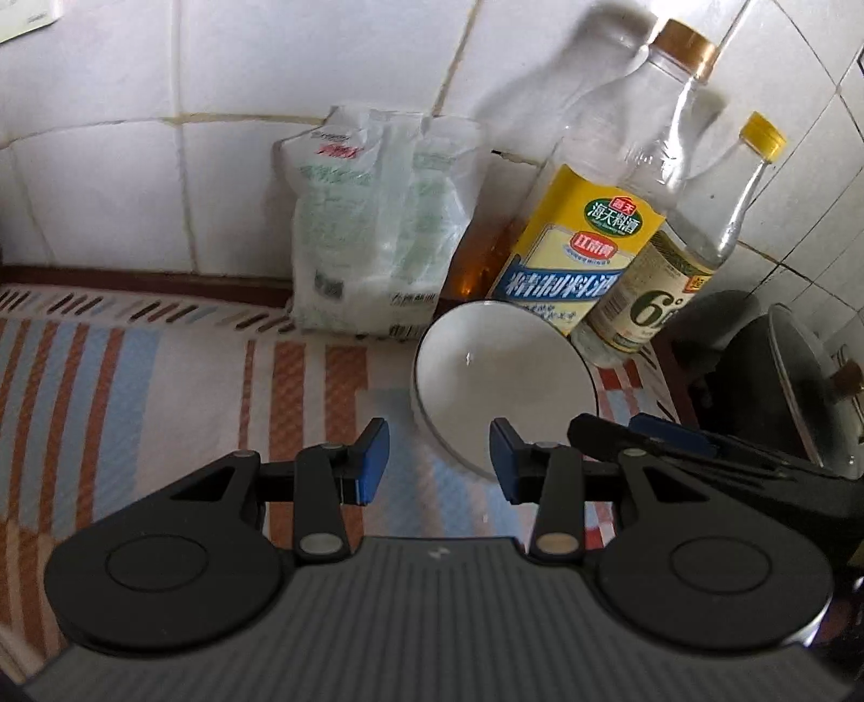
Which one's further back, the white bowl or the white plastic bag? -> white bowl
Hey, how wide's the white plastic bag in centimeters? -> 10.3
